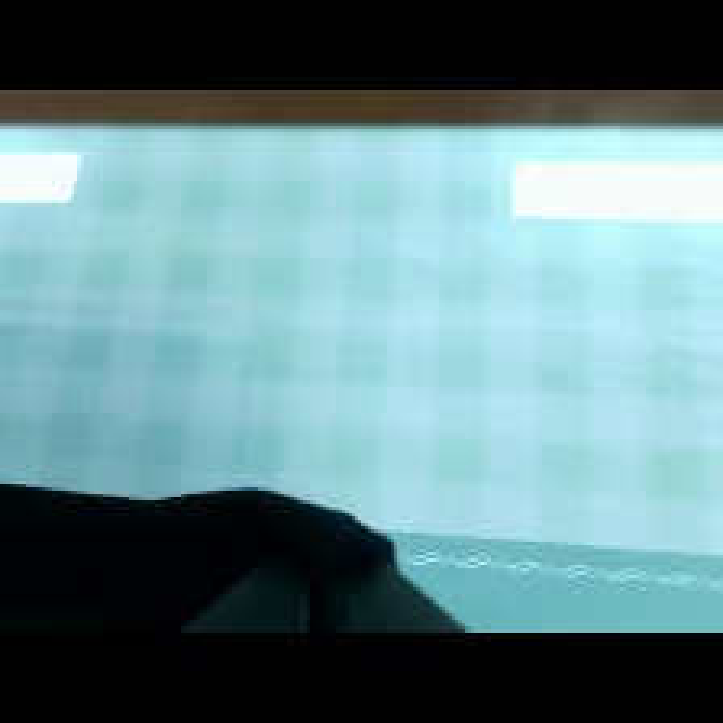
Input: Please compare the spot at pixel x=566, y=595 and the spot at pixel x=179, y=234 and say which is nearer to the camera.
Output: the spot at pixel x=566, y=595
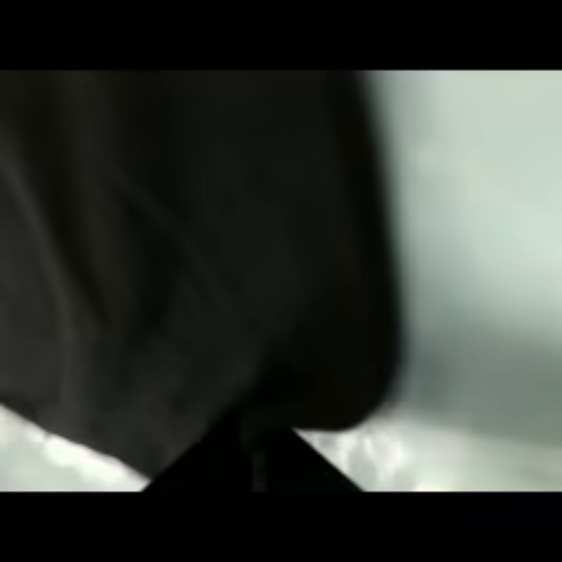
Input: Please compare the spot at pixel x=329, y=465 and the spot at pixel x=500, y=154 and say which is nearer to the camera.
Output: the spot at pixel x=500, y=154
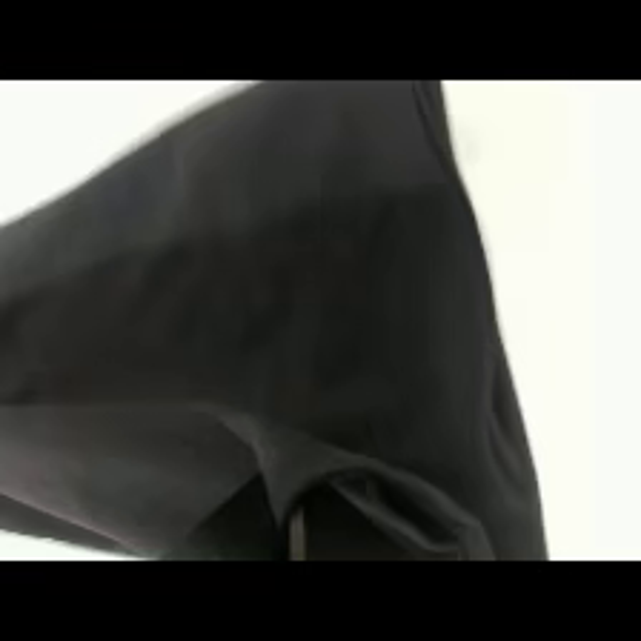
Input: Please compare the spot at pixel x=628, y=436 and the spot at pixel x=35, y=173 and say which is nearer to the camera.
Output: the spot at pixel x=628, y=436
